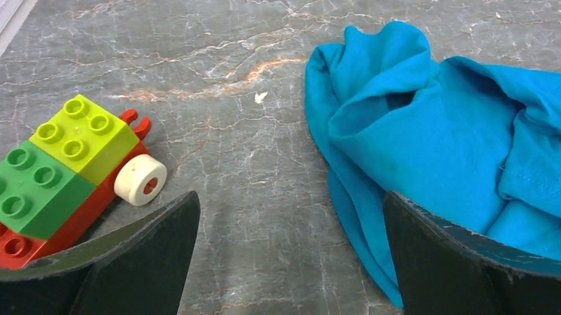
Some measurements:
Question: How much more must the gripper move forward for its fingers to be level with the cloth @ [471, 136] (cm)?
Answer: 5.0 centimetres

Question: How far must you still advance to be level with the white disc (cm)?
Answer: 2.0 centimetres

Question: The white disc sideways from the fingers: how far (cm)?
Answer: Left by 7.8 centimetres

Question: what's the side-to-side gap from the fingers to the cloth
(in cm)
Answer: Right by 10.5 centimetres

